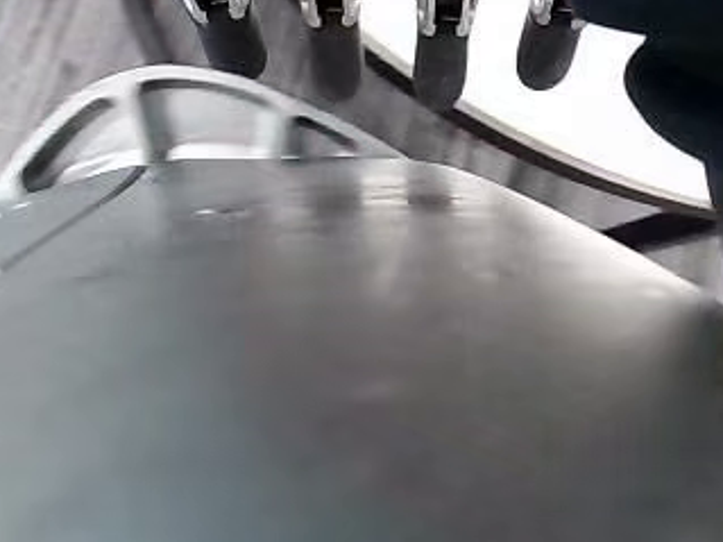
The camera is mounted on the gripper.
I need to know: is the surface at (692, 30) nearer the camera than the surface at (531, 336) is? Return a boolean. true
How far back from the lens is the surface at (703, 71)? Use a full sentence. The surface at (703, 71) appears at a camera distance of 0.059 metres.
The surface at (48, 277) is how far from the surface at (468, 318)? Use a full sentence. The direct distance between the surface at (468, 318) and the surface at (48, 277) works out to 0.092 metres.
